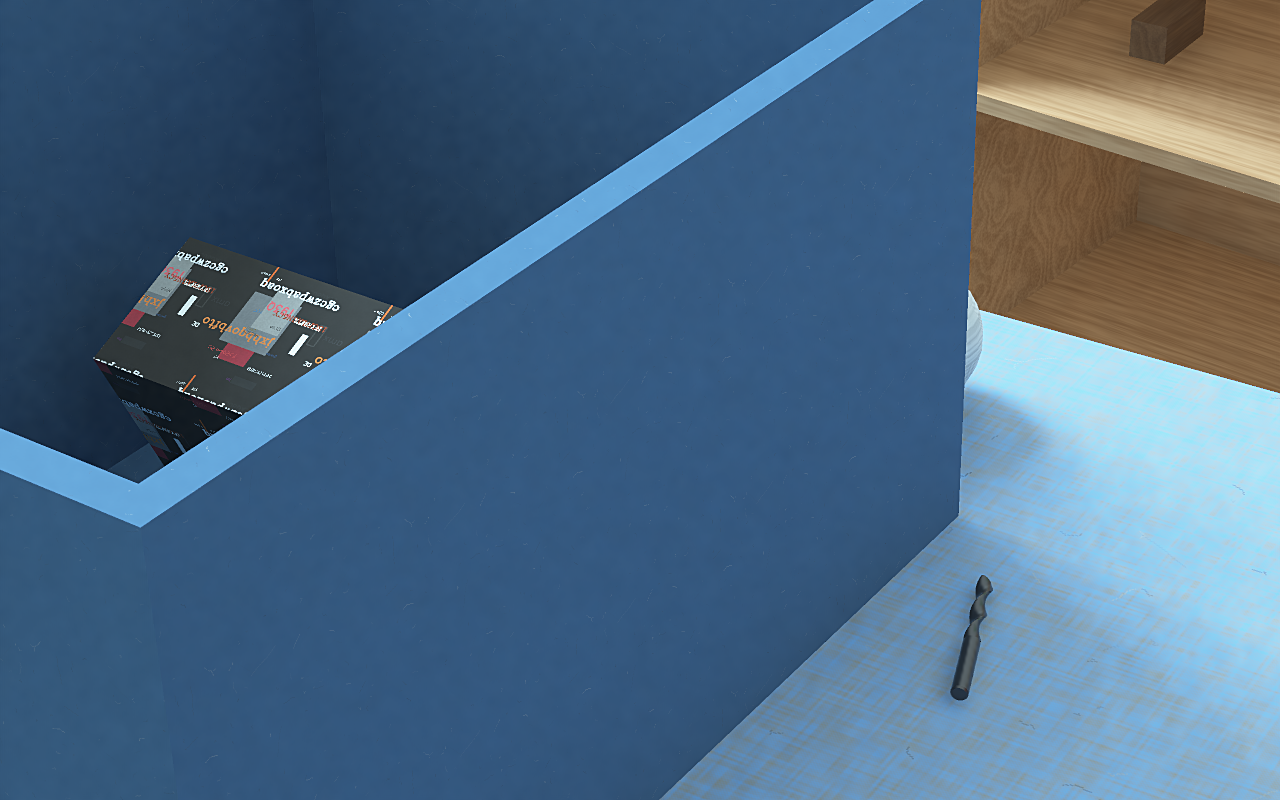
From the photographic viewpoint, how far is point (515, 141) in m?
1.060

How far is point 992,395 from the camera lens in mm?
1105

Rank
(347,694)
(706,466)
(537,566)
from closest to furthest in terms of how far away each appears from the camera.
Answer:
(347,694) < (537,566) < (706,466)

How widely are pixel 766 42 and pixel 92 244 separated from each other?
0.261 metres

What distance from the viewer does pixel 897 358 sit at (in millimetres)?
950

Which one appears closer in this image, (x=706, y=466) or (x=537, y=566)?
(x=537, y=566)

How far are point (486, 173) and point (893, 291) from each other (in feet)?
0.689

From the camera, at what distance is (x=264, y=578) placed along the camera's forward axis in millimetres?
685

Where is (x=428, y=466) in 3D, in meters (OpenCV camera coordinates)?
(-0.056, 0.017, 0.731)

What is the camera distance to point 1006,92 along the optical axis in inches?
81.09

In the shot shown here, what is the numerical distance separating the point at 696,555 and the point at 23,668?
0.245 metres

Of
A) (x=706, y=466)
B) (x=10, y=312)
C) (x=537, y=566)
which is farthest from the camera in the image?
(x=10, y=312)

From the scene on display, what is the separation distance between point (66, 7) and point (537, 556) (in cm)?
31.4

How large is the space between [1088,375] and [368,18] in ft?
1.047

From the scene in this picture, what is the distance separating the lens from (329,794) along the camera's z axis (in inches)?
28.99

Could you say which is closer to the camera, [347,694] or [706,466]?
[347,694]

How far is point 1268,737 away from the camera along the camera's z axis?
0.916 metres

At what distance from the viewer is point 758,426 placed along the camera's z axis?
880 millimetres

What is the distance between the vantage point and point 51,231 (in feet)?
3.296

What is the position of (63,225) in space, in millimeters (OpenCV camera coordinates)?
(-209, -63, 1009)

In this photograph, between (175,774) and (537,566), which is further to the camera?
(537,566)

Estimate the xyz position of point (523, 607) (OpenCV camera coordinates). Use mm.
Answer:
(-33, 59, 792)

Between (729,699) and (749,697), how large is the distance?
0.046 feet
